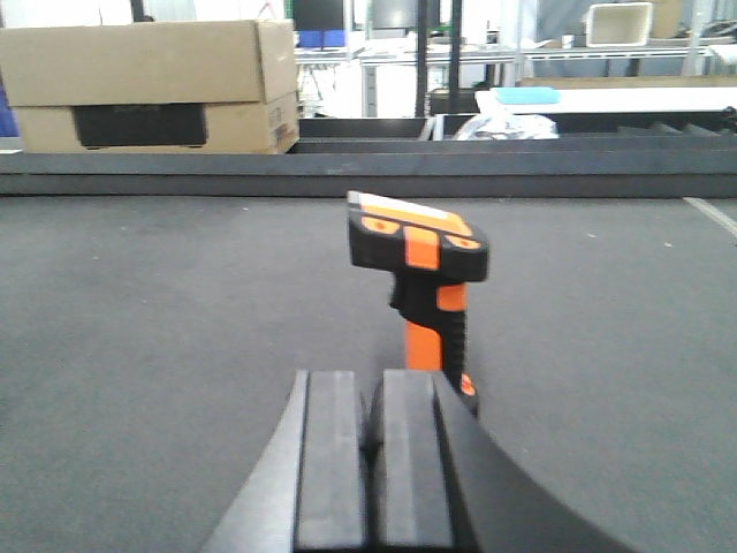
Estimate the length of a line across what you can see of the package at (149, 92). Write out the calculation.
Real size ≈ 22.4 cm
Endpoints: (149, 23), (149, 151)
Size in pixels = 151 - 23 = 128 px
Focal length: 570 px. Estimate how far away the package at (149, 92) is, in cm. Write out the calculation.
Depth = focal length * real size / size in pixels = 570 * 22.4 / 128 = 99.8 cm
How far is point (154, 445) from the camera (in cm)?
44.6
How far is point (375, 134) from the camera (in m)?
1.829
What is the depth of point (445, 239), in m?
0.373
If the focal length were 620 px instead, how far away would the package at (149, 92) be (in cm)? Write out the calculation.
Depth = focal length * real size / size in pixels = 620 * 22.4 / 128 = 108.5 cm
